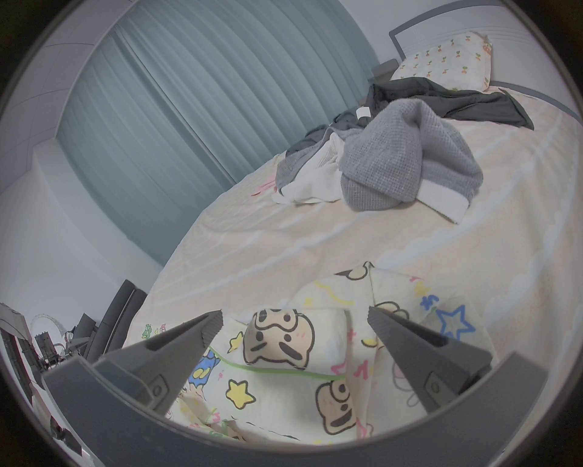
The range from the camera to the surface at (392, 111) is twelve centimetres.
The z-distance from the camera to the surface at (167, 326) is twenty-five centimetres.
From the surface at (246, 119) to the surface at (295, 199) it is one hundred twenty-two centimetres.
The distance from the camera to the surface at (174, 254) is seventy-six centimetres.
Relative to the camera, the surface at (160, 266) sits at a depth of one hundred seventy-eight centimetres.
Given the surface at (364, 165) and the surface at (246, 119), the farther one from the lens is the surface at (246, 119).
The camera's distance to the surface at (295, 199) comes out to twenty-eight centimetres.
